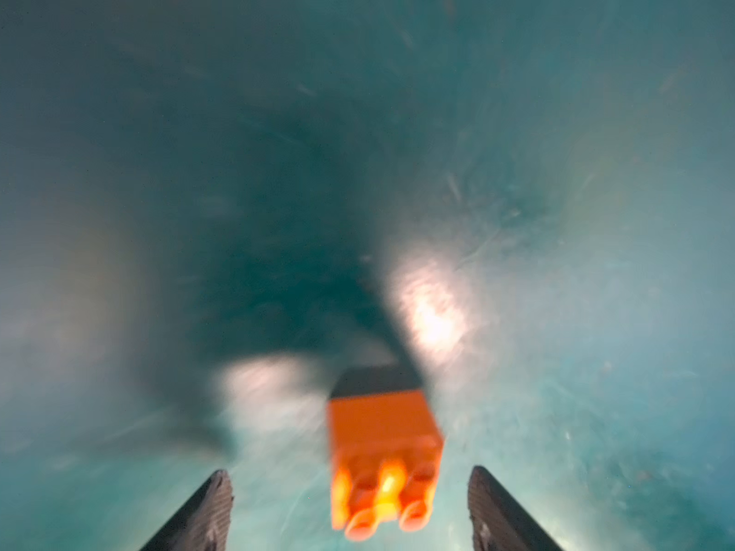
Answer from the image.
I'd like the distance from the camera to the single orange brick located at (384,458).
Depth: 8.5 cm.
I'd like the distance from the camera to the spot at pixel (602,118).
Depth: 7.9 cm.
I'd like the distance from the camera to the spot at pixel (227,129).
Depth: 6.3 cm.
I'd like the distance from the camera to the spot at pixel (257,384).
Depth: 8.9 cm.
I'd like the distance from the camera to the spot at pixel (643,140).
Depth: 8.4 cm.
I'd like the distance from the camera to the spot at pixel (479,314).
Depth: 9.5 cm.
